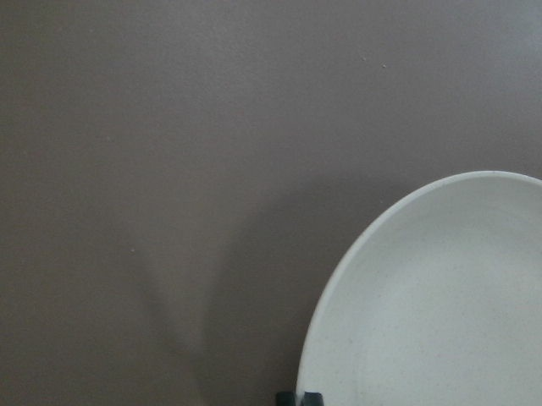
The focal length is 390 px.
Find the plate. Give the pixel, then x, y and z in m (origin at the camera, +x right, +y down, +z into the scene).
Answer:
[440, 313], at (0.088, 0.056, 0.205)

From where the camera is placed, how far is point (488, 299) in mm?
212

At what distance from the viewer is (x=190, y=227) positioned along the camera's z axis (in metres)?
0.20

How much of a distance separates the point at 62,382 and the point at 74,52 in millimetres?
166

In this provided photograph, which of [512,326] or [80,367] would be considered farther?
[512,326]

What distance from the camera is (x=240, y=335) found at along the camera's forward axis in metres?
0.20

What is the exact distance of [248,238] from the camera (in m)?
0.21

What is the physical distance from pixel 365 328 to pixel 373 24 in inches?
7.98

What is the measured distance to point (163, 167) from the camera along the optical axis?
0.685 ft

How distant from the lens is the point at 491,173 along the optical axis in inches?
7.36

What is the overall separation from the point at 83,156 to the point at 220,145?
70 mm

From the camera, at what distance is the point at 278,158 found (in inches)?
8.98

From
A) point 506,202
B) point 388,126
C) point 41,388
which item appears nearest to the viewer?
point 41,388

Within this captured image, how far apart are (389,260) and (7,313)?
178mm

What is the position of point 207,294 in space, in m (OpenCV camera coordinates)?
(-0.032, 0.045, 0.200)

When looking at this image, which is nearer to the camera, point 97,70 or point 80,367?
point 80,367

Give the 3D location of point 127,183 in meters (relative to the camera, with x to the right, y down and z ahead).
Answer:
(-0.074, -0.011, 0.202)

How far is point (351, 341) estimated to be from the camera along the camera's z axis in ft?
0.61
